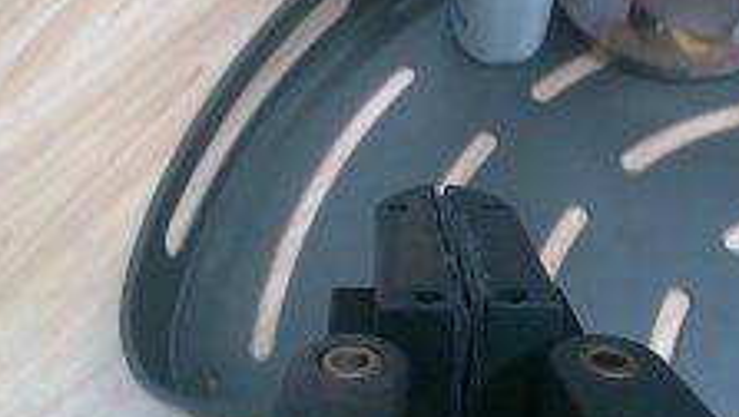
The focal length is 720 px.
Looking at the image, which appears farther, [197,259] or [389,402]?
[197,259]

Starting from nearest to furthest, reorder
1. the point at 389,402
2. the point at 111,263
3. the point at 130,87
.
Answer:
the point at 389,402, the point at 111,263, the point at 130,87

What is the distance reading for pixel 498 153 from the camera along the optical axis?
0.247m

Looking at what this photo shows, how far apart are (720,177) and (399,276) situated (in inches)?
7.25

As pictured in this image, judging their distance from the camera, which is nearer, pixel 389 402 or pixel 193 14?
pixel 389 402

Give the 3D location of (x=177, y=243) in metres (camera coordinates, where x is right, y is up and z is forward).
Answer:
(-0.062, -0.011, 0.232)

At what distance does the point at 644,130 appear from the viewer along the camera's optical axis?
24.7cm

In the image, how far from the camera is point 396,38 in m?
0.270

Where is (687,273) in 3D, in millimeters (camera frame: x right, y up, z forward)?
(99, -20, 224)

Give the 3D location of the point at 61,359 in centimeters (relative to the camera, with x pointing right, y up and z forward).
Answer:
(-10.0, -4.9, 23.1)

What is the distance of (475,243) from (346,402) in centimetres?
4.0

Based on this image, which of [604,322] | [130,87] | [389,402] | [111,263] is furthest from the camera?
[130,87]

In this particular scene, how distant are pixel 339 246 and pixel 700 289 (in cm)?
11.4

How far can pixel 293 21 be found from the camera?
23.9 cm

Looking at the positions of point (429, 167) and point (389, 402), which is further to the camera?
point (429, 167)

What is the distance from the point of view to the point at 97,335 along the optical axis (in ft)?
0.765

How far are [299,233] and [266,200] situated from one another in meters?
0.017

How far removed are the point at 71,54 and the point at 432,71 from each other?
5.59 inches

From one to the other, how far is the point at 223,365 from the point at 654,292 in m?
0.136

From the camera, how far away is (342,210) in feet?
0.795

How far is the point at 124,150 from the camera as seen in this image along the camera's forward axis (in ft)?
0.861

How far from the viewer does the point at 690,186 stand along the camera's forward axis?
23.6 centimetres

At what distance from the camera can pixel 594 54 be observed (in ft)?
0.855
